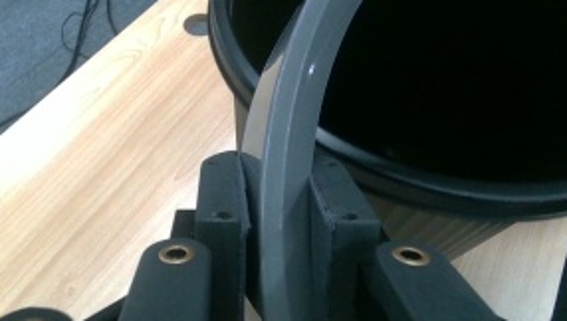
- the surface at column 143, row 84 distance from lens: 53.8 cm.
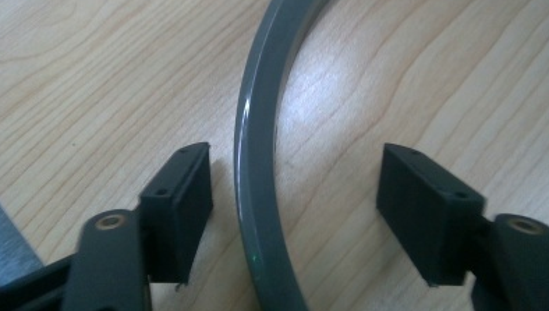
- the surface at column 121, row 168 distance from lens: 11.3 cm.
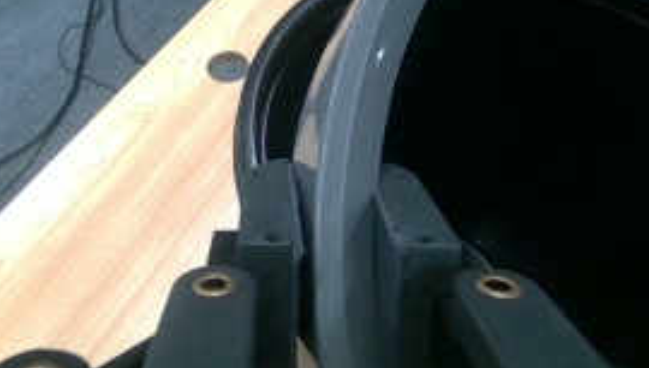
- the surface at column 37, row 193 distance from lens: 48.8 cm.
